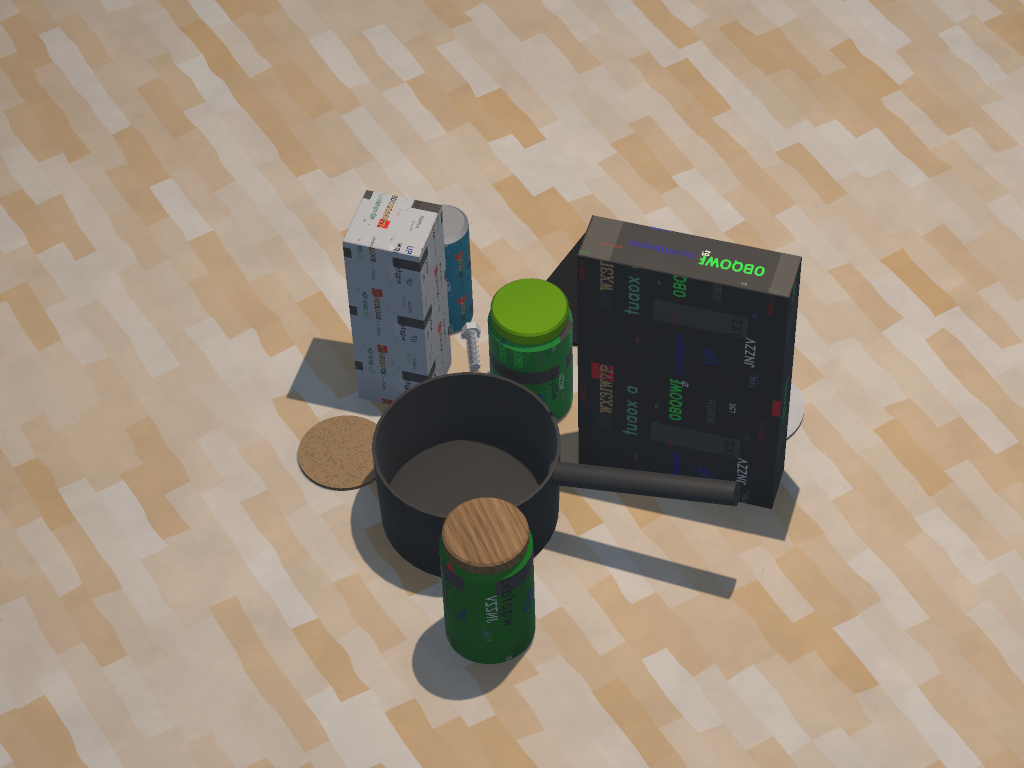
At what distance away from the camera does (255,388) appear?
260.7cm

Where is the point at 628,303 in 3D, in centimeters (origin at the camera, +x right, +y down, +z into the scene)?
(10.1, -6.9, 234.0)

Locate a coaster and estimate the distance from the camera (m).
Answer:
[339, 453], 2.548 m

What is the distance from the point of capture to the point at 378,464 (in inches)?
96.87

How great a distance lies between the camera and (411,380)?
8.369 ft

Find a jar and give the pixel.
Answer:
[487, 580]

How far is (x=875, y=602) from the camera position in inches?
95.60

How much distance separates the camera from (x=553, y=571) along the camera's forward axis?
8.067 feet

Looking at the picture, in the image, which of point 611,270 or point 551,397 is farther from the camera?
point 551,397

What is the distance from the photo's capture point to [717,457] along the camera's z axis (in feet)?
8.083

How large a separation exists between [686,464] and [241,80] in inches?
28.34

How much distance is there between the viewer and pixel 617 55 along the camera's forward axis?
289.6cm

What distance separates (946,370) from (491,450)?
0.446 metres

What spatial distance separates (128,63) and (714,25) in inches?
24.84

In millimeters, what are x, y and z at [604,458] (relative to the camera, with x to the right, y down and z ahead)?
(86, 69, 2513)

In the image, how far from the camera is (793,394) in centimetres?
258.1

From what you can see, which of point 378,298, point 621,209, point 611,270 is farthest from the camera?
point 621,209

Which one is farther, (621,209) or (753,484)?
(621,209)

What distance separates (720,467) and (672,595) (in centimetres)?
12.8
